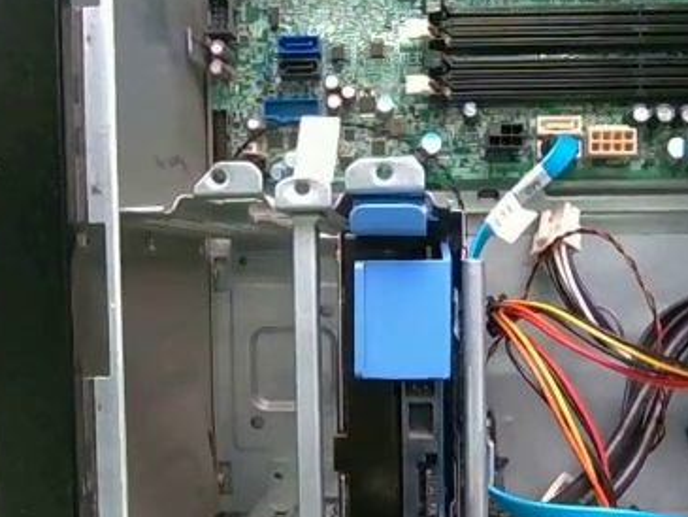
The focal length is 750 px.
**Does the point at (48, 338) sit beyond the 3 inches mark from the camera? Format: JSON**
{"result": true}

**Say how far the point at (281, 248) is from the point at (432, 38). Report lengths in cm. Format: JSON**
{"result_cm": 10.4}

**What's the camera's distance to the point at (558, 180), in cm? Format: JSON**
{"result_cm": 30.0}

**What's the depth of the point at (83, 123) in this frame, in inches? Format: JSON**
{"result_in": 6.3}

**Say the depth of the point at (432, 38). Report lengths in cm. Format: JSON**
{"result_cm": 28.7}

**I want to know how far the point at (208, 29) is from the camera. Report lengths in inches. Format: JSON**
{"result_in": 11.9}

